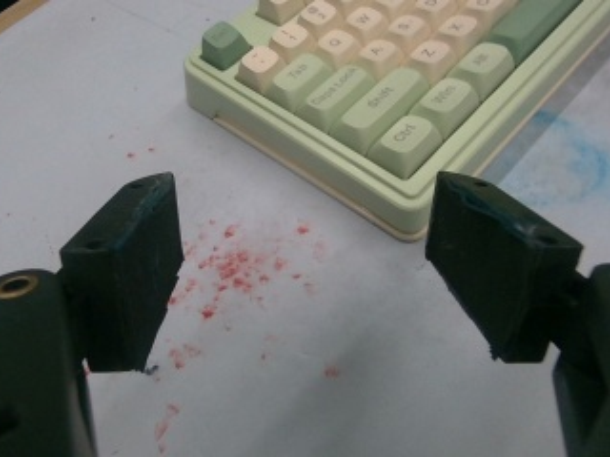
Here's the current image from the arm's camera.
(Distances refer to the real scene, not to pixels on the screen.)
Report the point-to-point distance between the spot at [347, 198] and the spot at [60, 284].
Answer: about 0.116 metres
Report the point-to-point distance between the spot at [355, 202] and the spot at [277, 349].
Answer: about 0.064 metres
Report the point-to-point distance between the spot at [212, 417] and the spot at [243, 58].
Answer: about 0.146 metres
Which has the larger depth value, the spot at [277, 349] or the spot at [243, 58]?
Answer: the spot at [243, 58]
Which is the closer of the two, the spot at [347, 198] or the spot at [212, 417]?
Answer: the spot at [212, 417]
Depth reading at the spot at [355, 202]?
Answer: about 0.166 metres
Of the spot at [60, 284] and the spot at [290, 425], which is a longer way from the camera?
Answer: the spot at [290, 425]
